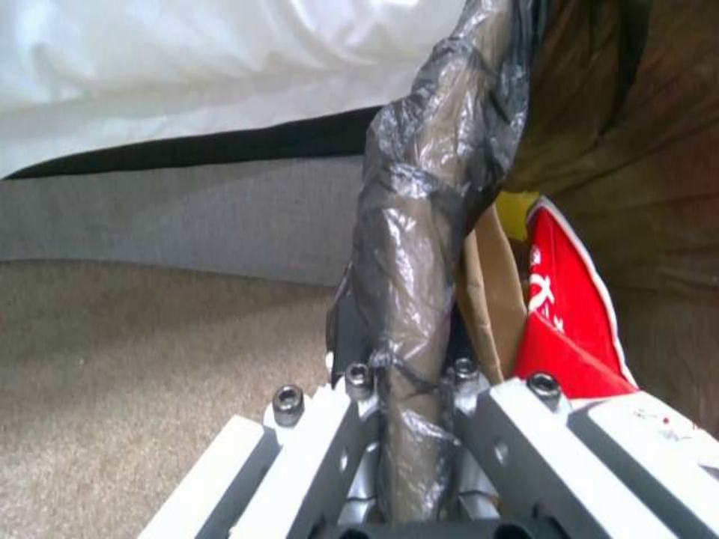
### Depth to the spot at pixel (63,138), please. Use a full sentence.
The spot at pixel (63,138) appears at a camera distance of 27.6 centimeters.

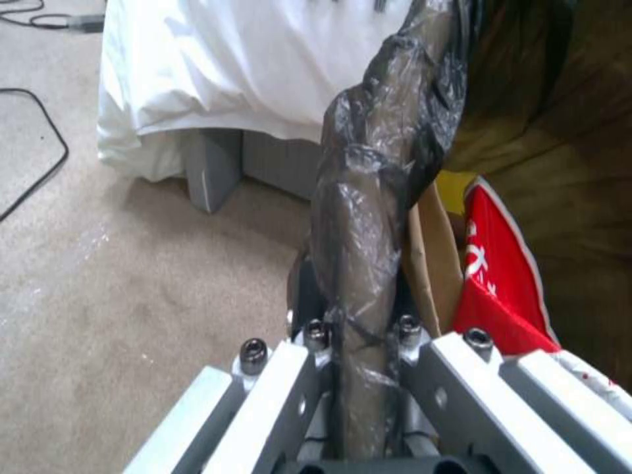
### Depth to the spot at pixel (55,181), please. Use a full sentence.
The spot at pixel (55,181) appears at a camera distance of 63.0 centimeters.

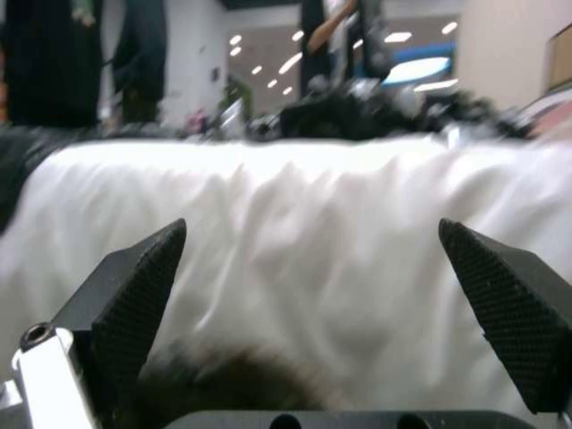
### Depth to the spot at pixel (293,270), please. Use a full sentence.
The spot at pixel (293,270) appears at a camera distance of 27.1 centimeters.

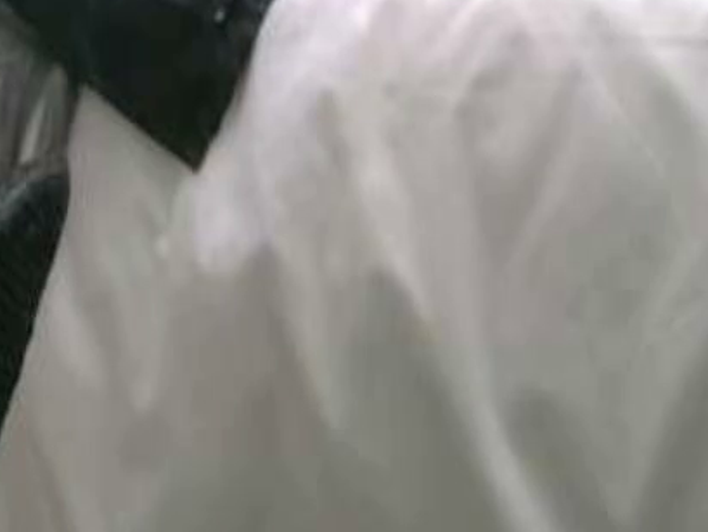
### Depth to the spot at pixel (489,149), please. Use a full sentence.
The spot at pixel (489,149) appears at a camera distance of 34.6 centimeters.

